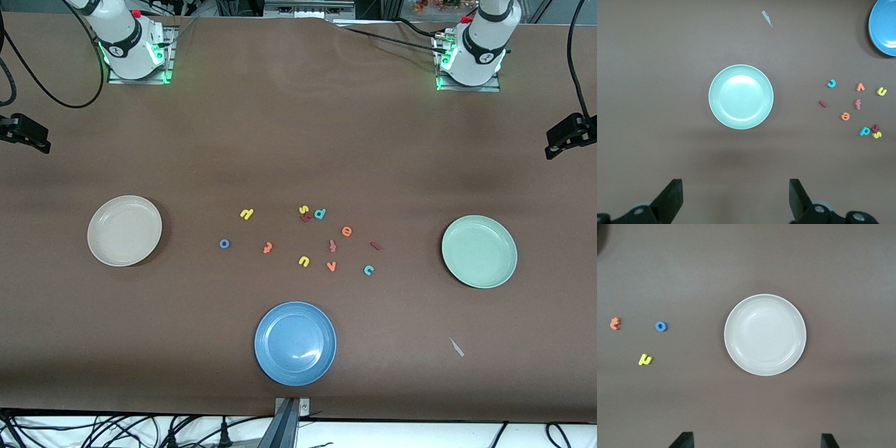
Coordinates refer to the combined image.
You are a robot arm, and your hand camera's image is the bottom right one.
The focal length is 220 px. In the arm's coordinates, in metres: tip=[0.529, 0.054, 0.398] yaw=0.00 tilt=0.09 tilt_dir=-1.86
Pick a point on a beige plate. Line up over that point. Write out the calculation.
Beige plate: at (765, 334)
Where the gripper would land: (771, 351)
Offset right in the image ≈ -0.014 m
Offset up in the image ≈ 0.043 m
Image right, in the arm's axes = (cos(yaw), sin(yaw)) = (cos(0.00), sin(0.00)) = (1.000, 0.000)
Image up, in the arm's axes = (-sin(yaw), cos(yaw)) = (0.000, 1.000)
Move = offset right × image right + offset up × image up = -0.014 × (1.000, 0.000) + 0.043 × (0.000, 1.000) = (-0.014, 0.043) m
Goal = tip + move = (0.529, 0.054) + (-0.014, 0.043) = (0.515, 0.097) m
Length of the move = √((-0.014)² + 0.043²) = 0.045 m
Lined up before moving (within 0.02 m)? 0.045 ≥ 0.02, so no
